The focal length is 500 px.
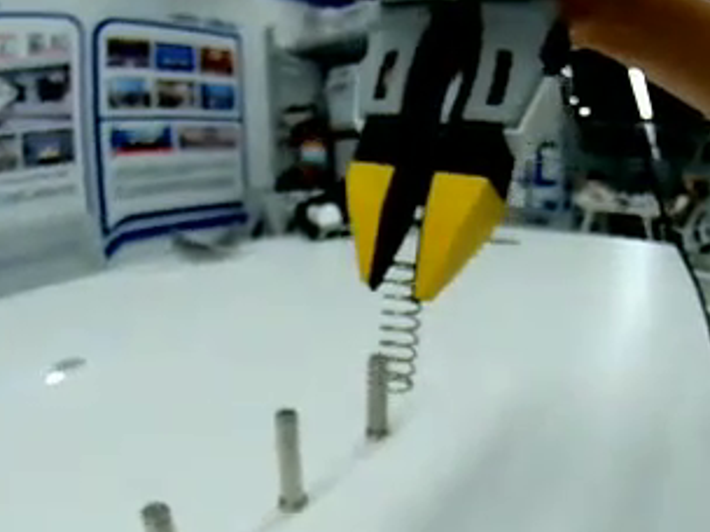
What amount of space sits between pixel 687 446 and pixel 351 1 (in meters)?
3.938

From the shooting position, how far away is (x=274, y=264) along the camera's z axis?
1.012m

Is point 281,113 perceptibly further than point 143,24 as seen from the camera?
Yes

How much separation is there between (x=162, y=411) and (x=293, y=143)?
2.957 meters

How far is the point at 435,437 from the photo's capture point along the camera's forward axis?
0.322 metres

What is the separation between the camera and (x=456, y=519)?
9.21 inches

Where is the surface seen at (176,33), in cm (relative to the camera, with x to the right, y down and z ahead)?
(-91.4, -128.4, 234.1)

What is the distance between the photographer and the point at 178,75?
7.854 feet

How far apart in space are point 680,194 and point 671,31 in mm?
4655

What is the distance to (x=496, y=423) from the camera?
33.9 cm

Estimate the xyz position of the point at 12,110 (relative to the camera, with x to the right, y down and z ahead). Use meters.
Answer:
(-1.436, -0.737, 1.699)

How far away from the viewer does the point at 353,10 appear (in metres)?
2.696

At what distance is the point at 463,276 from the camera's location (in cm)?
85.4

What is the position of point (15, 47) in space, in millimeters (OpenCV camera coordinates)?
(-1438, -1037, 1656)

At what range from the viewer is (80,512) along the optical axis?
22.6cm

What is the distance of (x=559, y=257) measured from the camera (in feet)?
3.518

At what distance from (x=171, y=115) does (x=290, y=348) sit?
7.407 ft

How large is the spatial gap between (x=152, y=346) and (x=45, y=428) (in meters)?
0.201

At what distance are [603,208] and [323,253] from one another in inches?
138.98

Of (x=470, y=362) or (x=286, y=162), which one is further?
(x=286, y=162)

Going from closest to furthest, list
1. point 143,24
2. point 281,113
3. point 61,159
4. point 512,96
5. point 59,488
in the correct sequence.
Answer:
point 512,96 → point 59,488 → point 61,159 → point 143,24 → point 281,113

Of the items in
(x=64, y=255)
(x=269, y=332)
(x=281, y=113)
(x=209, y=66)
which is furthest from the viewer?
(x=281, y=113)

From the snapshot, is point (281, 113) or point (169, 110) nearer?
point (169, 110)
